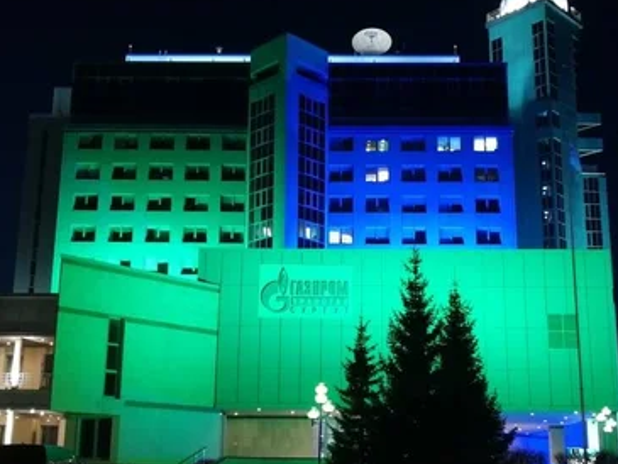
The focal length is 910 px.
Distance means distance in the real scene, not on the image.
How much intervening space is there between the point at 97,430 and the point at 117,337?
5.30 meters

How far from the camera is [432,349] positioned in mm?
27982

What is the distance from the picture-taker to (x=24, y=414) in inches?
2106

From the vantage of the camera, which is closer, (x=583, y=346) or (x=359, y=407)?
(x=359, y=407)

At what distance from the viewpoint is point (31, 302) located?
161 ft

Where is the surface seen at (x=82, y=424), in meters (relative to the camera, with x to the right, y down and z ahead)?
(-12.70, 10.78, 50.95)

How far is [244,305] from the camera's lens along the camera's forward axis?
194ft

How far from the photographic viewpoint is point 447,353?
28.4 metres

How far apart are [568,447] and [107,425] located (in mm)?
38532

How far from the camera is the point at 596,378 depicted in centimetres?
5954

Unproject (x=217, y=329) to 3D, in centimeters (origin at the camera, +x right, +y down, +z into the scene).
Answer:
(-591, 631, 5868)

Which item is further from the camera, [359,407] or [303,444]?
[303,444]

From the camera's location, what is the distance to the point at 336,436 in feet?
91.8

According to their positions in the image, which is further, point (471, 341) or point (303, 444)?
point (303, 444)

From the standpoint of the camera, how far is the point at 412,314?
2855cm

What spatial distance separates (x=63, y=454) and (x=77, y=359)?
14.8 meters

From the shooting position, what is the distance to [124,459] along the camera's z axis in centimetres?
5110

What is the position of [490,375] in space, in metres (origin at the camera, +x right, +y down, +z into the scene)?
(11.81, 9.34, 58.80)

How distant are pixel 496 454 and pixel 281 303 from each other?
1331 inches

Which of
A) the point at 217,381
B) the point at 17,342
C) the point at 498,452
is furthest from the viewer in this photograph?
the point at 217,381

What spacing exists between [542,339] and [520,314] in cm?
215

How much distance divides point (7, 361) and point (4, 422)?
3.58 metres

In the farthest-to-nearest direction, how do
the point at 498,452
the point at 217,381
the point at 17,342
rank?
the point at 217,381 > the point at 17,342 > the point at 498,452
